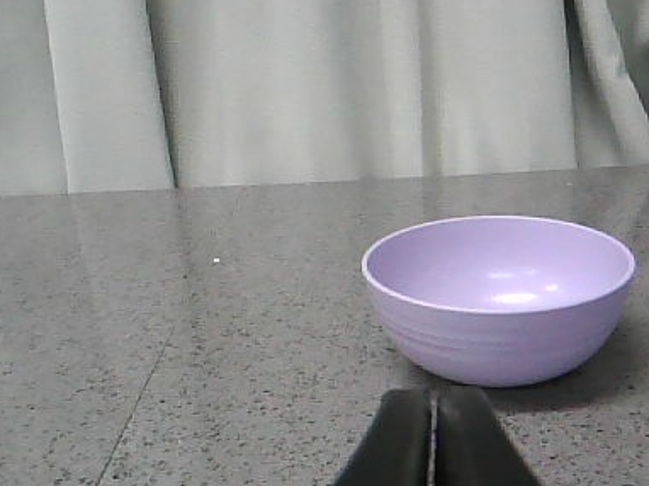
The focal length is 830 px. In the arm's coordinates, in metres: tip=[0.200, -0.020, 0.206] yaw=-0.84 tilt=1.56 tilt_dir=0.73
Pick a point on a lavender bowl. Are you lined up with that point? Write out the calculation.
Lavender bowl: pixel (502, 322)
Going straight down, the gripper lands: below the image
Error right in the image ≈ 0.033 m
Error up in the image ≈ 0.212 m
Image right, in the arm's axes = (cos(yaw), sin(yaw)) = (cos(-0.84), sin(-0.84)) = (0.667, -0.745)
Image up, in the arm's axes = (-sin(yaw), cos(yaw)) = (0.745, 0.667)
Move = error right × image right + error up × image up = 0.033 × (0.667, -0.745) + 0.212 × (0.745, 0.667) = (0.180, 0.117) m
Target = tip + move = (0.200, -0.020) + (0.180, 0.117) = (0.380, 0.097) m
Distance to move = √(0.180² + 0.117²) = 0.215 m
Lined up (within 0.02 m)? 0.215 ≥ 0.02, so no
